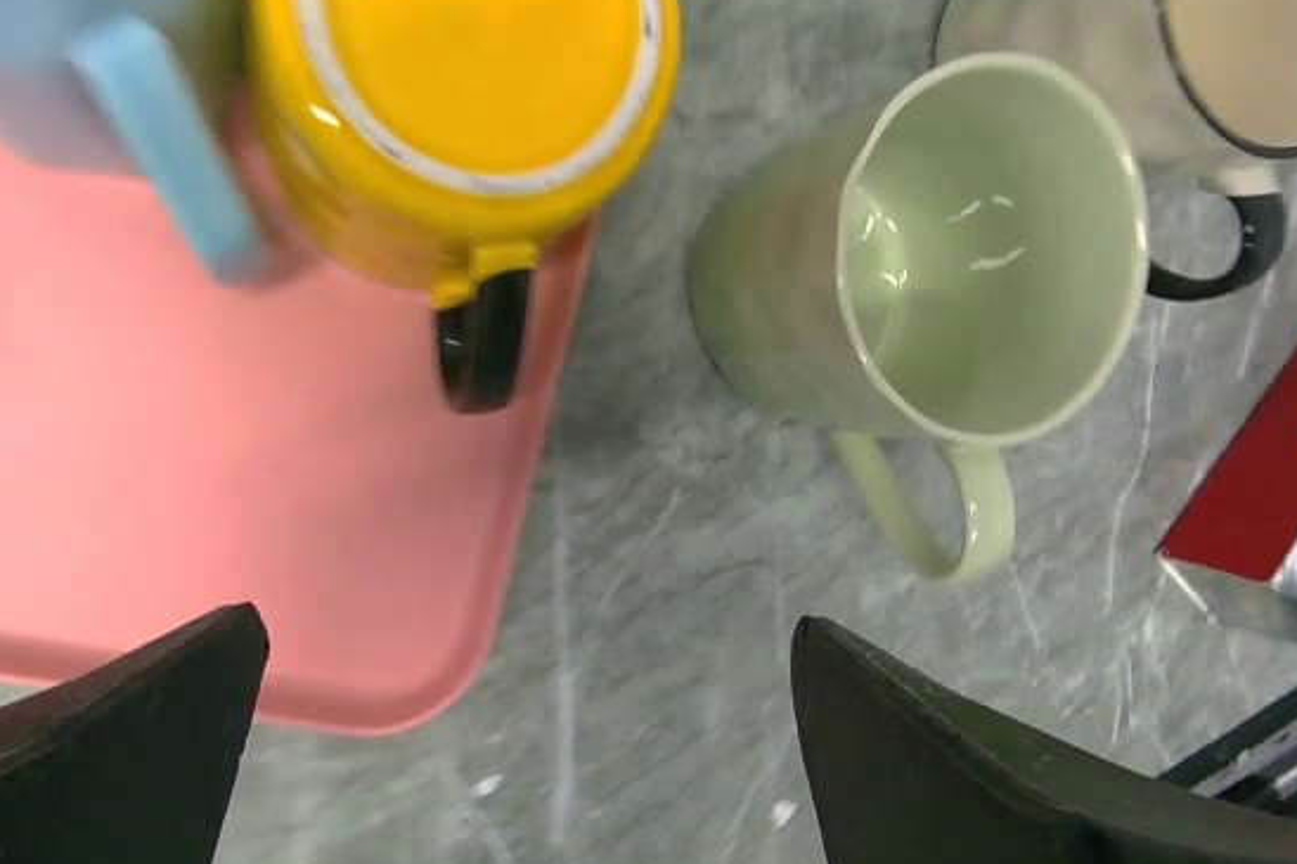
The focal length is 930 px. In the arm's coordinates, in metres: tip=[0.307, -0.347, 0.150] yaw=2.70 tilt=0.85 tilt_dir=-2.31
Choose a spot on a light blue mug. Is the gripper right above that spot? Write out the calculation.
Light blue mug: pixel (93, 60)
Spot straight below the gripper: (405, 551)
Offset right in the picture ≈ -0.067 m
Offset up in the picture ≈ 0.095 m
Picture right, in the arm's axes = (cos(yaw), sin(yaw)) = (cos(2.70), sin(2.70)) = (-0.904, 0.427)
Picture up, in the arm's axes = (-sin(yaw), cos(yaw)) = (-0.427, -0.904)
Move = offset right × picture right + offset up × picture up = -0.067 × (-0.904, 0.427) + 0.095 × (-0.427, -0.904) = (0.020, -0.114) m
New position = tip + move = (0.307, -0.347) + (0.020, -0.114) = (0.327, -0.461) m
Length of the move = √(0.020² + (-0.114)²) = 0.116 m
Lined up (within 0.02 m)? 0.116 ≥ 0.02, so no
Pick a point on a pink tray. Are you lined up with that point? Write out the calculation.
Pink tray: pixel (86, 446)
Spot straight below the gripper: (405, 551)
Offset right in the picture ≈ -0.083 m
Offset up in the picture ≈ 0.029 m
Picture right, in the arm's axes = (cos(yaw), sin(yaw)) = (cos(2.70), sin(2.70)) = (-0.904, 0.427)
Picture up, in the arm's axes = (-sin(yaw), cos(yaw)) = (-0.427, -0.904)
Move = offset right × picture right + offset up × picture up = -0.083 × (-0.904, 0.427) + 0.029 × (-0.427, -0.904) = (0.063, -0.062) m
New position = tip + move = (0.307, -0.347) + (0.063, -0.062) = (0.370, -0.409) m
Length of the move = √(0.063² + (-0.062)²) = 0.088 m
Lined up (within 0.02 m)? 0.088 ≥ 0.02, so no
